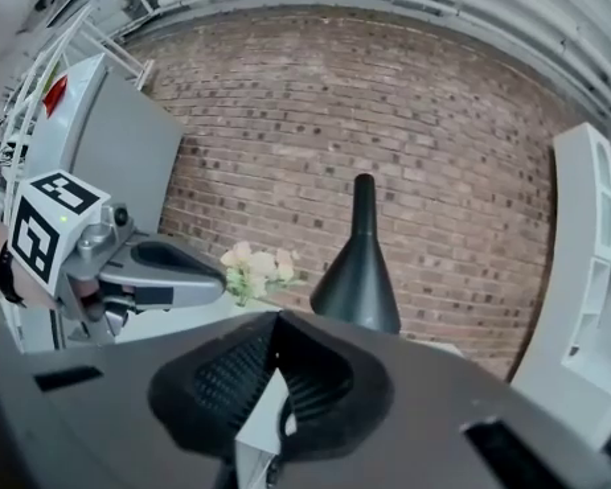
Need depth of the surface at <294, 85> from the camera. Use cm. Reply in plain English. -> The depth at the surface at <294, 85> is 81.8 cm.
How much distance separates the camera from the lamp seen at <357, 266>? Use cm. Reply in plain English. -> The z-distance from the camera to the lamp seen at <357, 266> is 31.2 cm.
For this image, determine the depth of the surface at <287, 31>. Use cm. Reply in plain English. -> The surface at <287, 31> has a depth from the camera of 78.7 cm.
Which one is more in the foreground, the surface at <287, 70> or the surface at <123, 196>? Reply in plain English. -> Of the surface at <287, 70> and the surface at <123, 196>, nearest the camera position is the surface at <123, 196>.
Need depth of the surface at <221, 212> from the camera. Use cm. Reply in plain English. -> Relative to the camera, the surface at <221, 212> sits at a depth of 90.3 cm.
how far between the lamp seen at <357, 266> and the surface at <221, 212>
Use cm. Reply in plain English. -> A straight line from the lamp seen at <357, 266> to the surface at <221, 212> would be 78.6 cm long.
